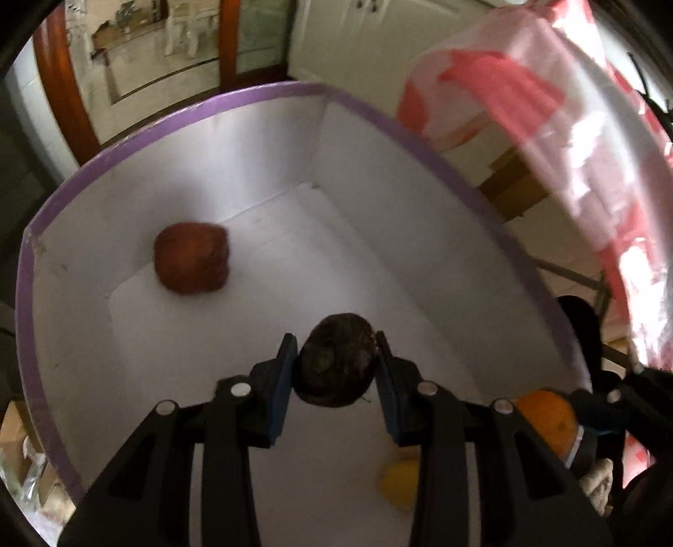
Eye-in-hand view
(1) For the spot at (169, 155) and the spot at (226, 161), whose distance to the camera is larger?
Solution: The spot at (226, 161)
(2) How distant is the spot at (452, 187) from the spot at (149, 100), in mm? Roughly is fine. Say it as you would aloud.
Solution: One thousand six hundred twenty-four millimetres
(3) What's the z-distance of the spot at (452, 187) from the camera, in mm? Roughly is fine. Say it as you would aloud.
Solution: One hundred forty-two millimetres
(4) camera to the spot at (170, 396) distance pls
Give it in mm. Roughly is fine. Say it as you would aloud.
Solution: One hundred fifty millimetres
(5) Which is more close to camera, the spot at (398, 459) or the spot at (149, 100)?
Solution: The spot at (398, 459)
(6) What is the depth value of the spot at (180, 202), in mm? Roughly is fine. Say it as you would aloud.
Solution: One hundred sixty-nine millimetres
(7) how far is it the spot at (169, 155) to the spot at (170, 396)
Give it in mm. Roughly is fine. Say it as you would aloud.
Solution: One hundred seventy-one millimetres
